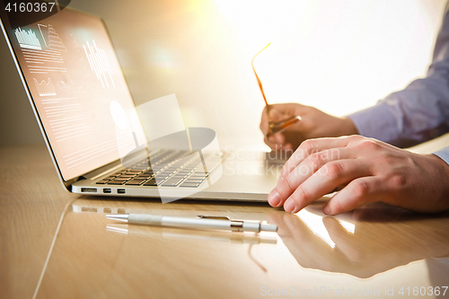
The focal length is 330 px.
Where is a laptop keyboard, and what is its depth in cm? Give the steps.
Location: (162, 173)
Edge pixels: (97, 181), (203, 168)
Size in the image = sqrt((203 - 97)^2 + (181 - 168)^2) = 107 px
Physical size ≈ 10.6 cm
Distance from the camera = focal length * physical size / size in the image = 330 * 10.6 / 107 = 32.7 cm
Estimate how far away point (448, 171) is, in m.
0.270
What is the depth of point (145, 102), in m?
0.478
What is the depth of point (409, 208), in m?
0.261
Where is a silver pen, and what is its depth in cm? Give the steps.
Location: (194, 223)
Edge pixels: (106, 215), (277, 228)
Size in the image = sqrt((277 - 106)^2 + (228 - 215)^2) = 171 px
Physical size ≈ 12.5 cm
Distance from the camera = focal length * physical size / size in the image = 330 * 12.5 / 171 = 24.1 cm
